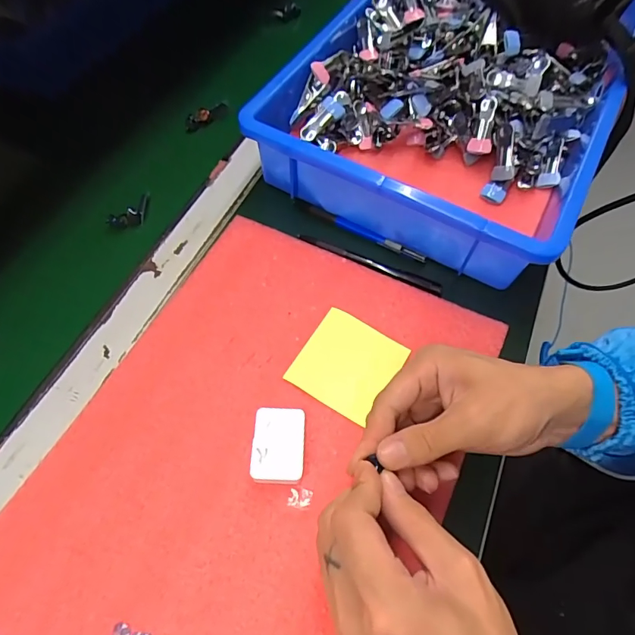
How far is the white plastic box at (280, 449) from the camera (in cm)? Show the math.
Edges: (277, 408), (277, 482)
Physical span parallel to the image plane ~ 5.3 cm
Span in pixels = 482 - 408 = 74 px
Focal length ~ 440 px
Depth = focal length * physical span / span in pixels = 440 * 5.3 / 74 = 31.5 cm
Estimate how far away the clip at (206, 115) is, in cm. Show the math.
Edges: (186, 126), (227, 105)
Physical span parallel to the image plane ~ 5.4 cm
Span in pixels = sqrt((227 - 186)**2 + (126 - 105)**2) = 46 px
Depth = focal length * physical span / span in pixels = 440 * 5.4 / 46 = 51.7 cm
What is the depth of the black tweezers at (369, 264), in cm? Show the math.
Edges: (299, 234), (442, 291)
Physical span parallel to the image plane ~ 14.3 cm
Span in pixels = sqrt((442 - 299)**2 + (291 - 234)**2) = 154 px
Depth = focal length * physical span / span in pixels = 440 * 14.3 / 154 = 40.9 cm
